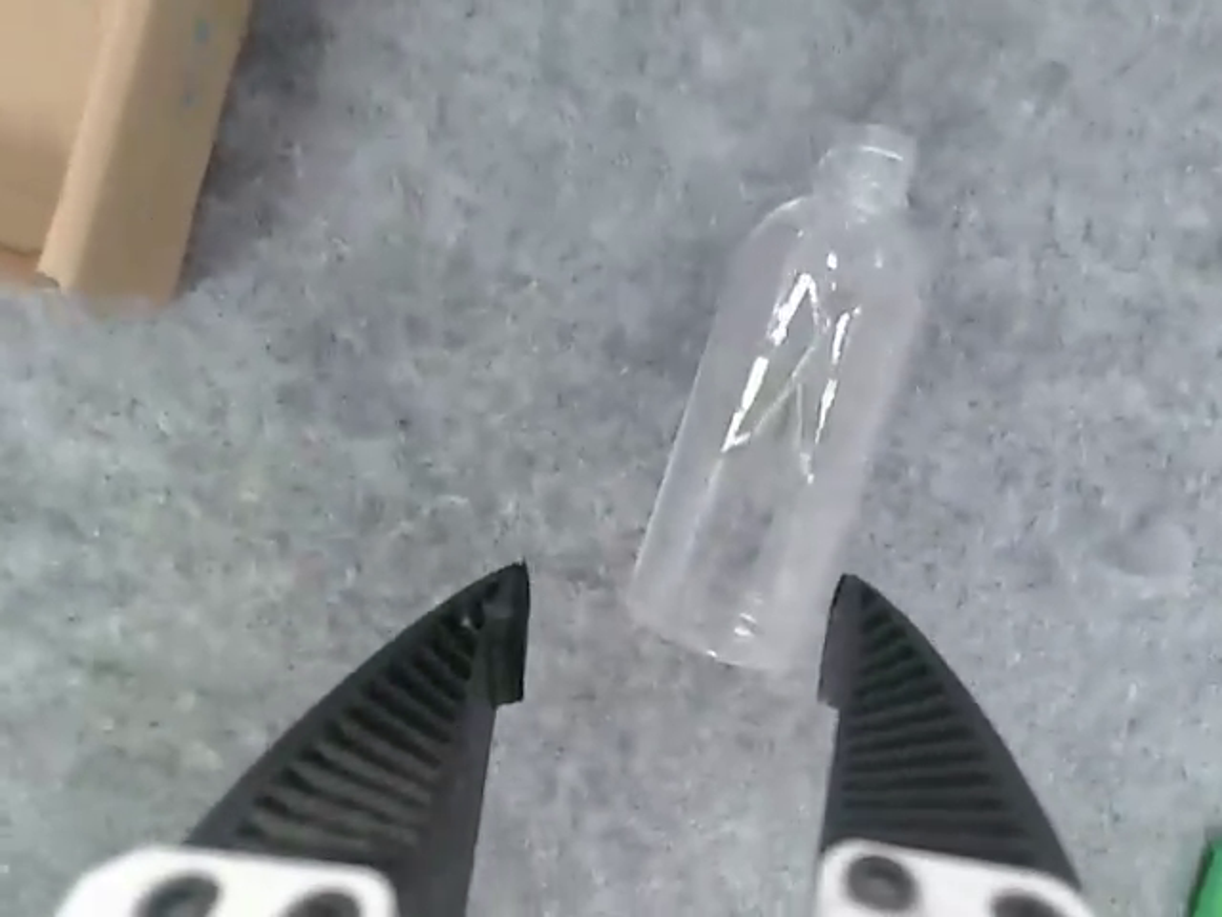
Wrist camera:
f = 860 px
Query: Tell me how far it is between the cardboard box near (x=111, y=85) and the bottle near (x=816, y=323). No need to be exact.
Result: about 0.15m
